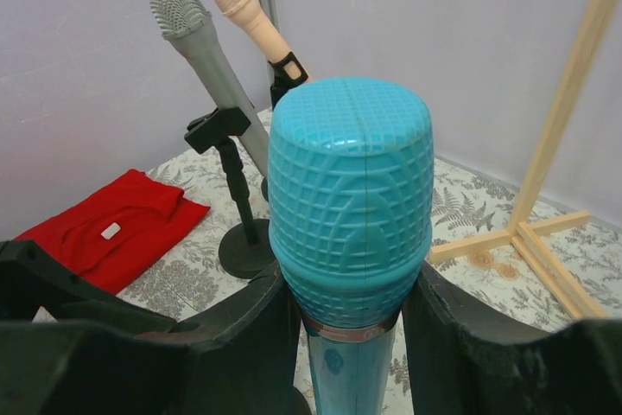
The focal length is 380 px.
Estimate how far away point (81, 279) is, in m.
0.27
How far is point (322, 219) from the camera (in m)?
0.08
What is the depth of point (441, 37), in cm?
61.8
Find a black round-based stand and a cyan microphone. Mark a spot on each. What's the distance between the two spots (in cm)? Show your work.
Black round-based stand: pixel (244, 257), depth ~ 54.2 cm
Cyan microphone: pixel (351, 144), depth ~ 7.2 cm
Gap across the image ~ 17.7 cm
Depth gap = 54.2 - 7.2 = 47.0 cm
Distance = sqrt(gap across the image**2 + depth gap**2) = sqrt(17.7**2 + 47.0**2) = 50.2 cm
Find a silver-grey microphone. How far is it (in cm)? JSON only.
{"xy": [190, 29], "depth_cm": 33.5}
